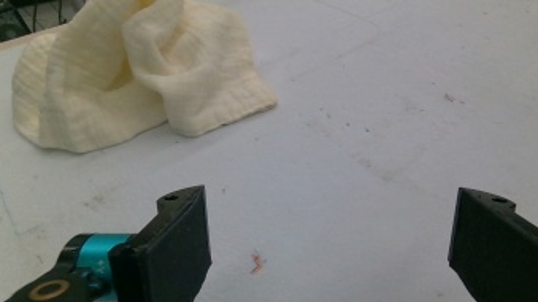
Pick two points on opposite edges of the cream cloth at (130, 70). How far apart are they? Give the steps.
Physical size ≈ 17.5 cm
Endpoints: (12, 87), (251, 53)
Apparent size = √((251 - 12)² + (87 - 53)²) = 241 px
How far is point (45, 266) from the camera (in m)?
0.176
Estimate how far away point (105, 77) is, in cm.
24.0
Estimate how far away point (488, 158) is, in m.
0.216
